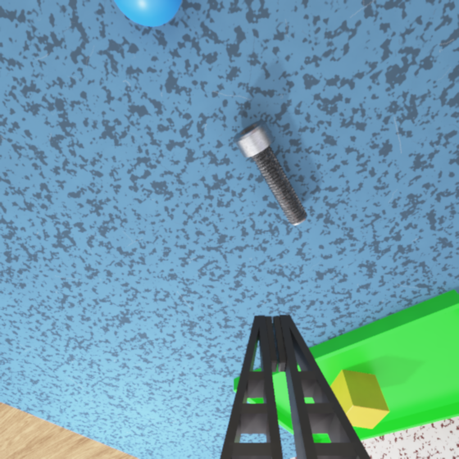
* **point x=384, y=287 or the tray @ x=397, y=364 nearest fingertips:** point x=384, y=287
* **end effector to the cube @ x=360, y=397 axial (cm):** 9
* **the cube @ x=360, y=397 L/R of the fingertips:** right
* **point x=290, y=87 offset left or right of the fingertips (cm):** 2 to the right
